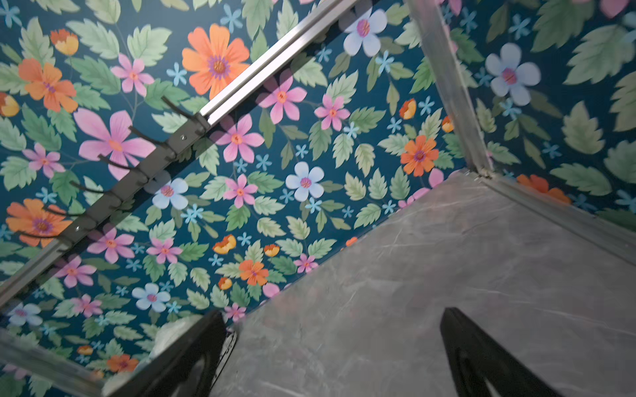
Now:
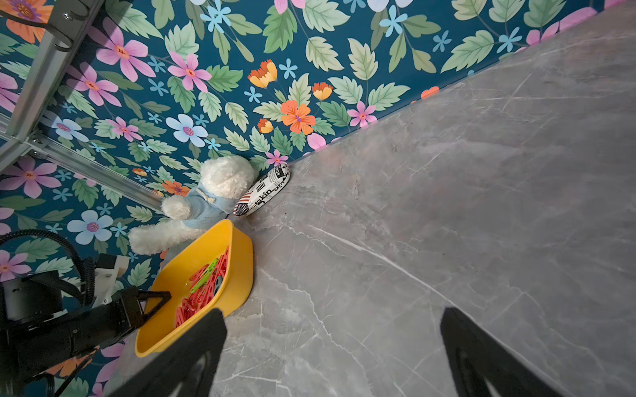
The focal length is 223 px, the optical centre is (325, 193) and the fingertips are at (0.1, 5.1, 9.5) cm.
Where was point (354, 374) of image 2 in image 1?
out of view
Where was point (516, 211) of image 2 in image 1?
[401, 334]
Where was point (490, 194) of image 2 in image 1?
[387, 321]
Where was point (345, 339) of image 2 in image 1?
out of view
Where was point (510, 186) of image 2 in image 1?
[397, 313]
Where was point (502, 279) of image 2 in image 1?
out of view
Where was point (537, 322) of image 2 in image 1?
out of view
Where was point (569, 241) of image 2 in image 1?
[432, 352]
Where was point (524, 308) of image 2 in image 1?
out of view
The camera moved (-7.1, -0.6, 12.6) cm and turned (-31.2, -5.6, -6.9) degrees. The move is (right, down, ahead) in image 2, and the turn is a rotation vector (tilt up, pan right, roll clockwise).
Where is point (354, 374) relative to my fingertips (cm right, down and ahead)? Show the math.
Match in image 1: out of view, so can't triangulate
Depth by eye ≈ 24.5 cm
Right of the camera ≈ 3.2 cm
Down from the camera ≈ 18.6 cm
From the fingertips = (right, down, depth) - fingertips = (3.2, 18.6, 24.5) - (0.1, 5.1, 9.5) = (3.1, 13.5, 15.0) cm
Would closing now pinch that exact spot? no
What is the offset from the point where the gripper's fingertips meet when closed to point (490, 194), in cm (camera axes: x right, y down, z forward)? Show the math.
Match in image 1: (387, 321)
Lens distortion: small
Corrected for the turn = (387, 321) rotated by (31.2, 5.6, 6.9) degrees = (394, 196)
Disparity in x = 394 - 490 = -96 px
Pixels from centre = 394 - 325 = 69 px
Depth = (focal length * move right - pixels from centre * move ahead) / disparity = (223 * (-7.1) - 69 * 12.6) / (-96) = (-1583.3 - 869.4) / (-96) = -2452.7 / (-96) = 25.5 cm
Right of the camera = (x - centre x) * depth / focal length = (490 - 325) * 25.5 / 223 = 18.9 cm
Down from the camera = (y - centre y) * depth / focal length = (194 - 193) * 25.5 / 223 = 0.1 cm
From the fingertips = (right, down, depth) - fingertips = (18.9, 0.1, 25.5) - (0.1, 5.1, 9.5) = (18.8, -5.0, 16.0) cm
Would closing now pinch that exact spot? no
